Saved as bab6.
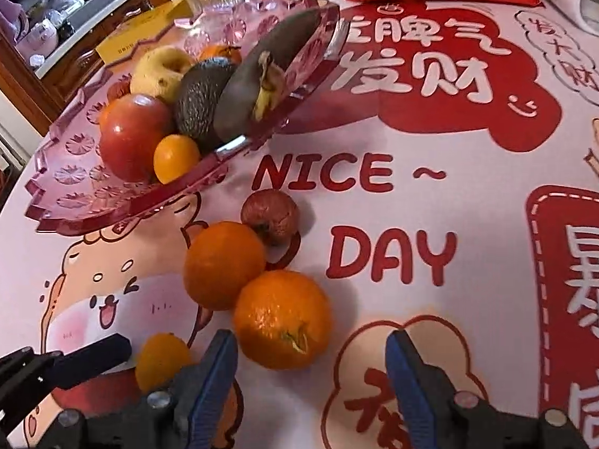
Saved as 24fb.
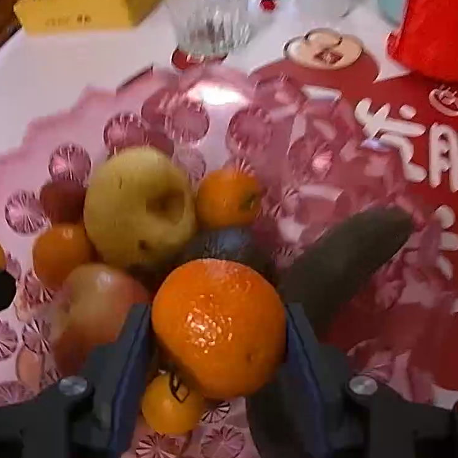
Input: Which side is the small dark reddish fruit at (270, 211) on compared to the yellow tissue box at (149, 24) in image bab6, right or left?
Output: Right.
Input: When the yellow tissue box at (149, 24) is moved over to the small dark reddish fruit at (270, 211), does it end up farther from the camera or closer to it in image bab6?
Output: Closer.
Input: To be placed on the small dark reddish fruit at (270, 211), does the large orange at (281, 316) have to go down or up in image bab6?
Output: Up.
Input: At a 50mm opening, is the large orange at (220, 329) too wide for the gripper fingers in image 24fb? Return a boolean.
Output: False
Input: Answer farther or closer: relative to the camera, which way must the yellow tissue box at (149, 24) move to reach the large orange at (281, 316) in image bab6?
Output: Closer.
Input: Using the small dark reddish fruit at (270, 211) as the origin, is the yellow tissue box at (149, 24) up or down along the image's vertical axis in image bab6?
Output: Up.
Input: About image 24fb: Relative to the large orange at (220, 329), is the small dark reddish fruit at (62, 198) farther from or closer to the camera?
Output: Farther.
